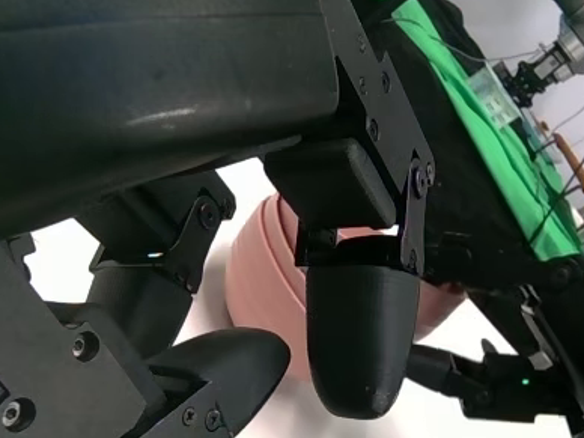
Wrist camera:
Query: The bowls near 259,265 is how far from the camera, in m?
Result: About 0.302 meters
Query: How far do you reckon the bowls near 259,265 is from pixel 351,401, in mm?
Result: About 171 millimeters
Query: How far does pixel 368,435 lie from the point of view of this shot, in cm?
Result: About 38.5 centimeters
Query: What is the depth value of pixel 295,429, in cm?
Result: About 33.2 centimeters
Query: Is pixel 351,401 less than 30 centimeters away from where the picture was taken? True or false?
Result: True
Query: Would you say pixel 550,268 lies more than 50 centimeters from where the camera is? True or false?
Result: False
